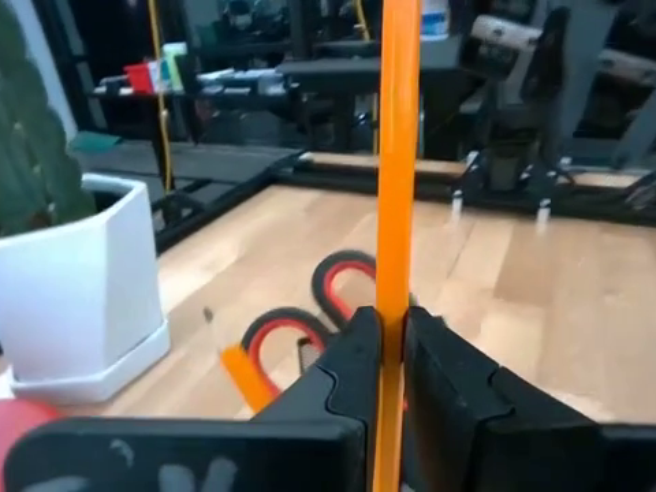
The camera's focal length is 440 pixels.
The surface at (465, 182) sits 611 mm from the camera.
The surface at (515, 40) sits 250 mm from the camera.
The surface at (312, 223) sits 600 mm from the camera.
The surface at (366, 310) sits 102 mm from the camera.
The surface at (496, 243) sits 509 mm from the camera.
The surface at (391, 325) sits 99 mm from the camera.
